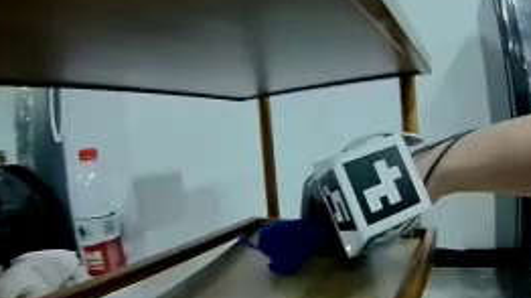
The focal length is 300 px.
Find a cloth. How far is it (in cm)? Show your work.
Pixel: (286, 242)
Edges: (272, 224), (309, 261)
Apparent span = sqrt((309 - 272)**2 + (261 - 224)**2) = 52 px
True span ~ 6.0 cm
Depth = focal length * true span / apparent span = 300 * 6.0 / 52 = 34.6 cm
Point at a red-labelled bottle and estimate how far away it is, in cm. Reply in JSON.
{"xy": [90, 217], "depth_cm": 38.9}
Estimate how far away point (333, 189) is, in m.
0.241
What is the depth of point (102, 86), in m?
0.266
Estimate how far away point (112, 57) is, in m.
0.193
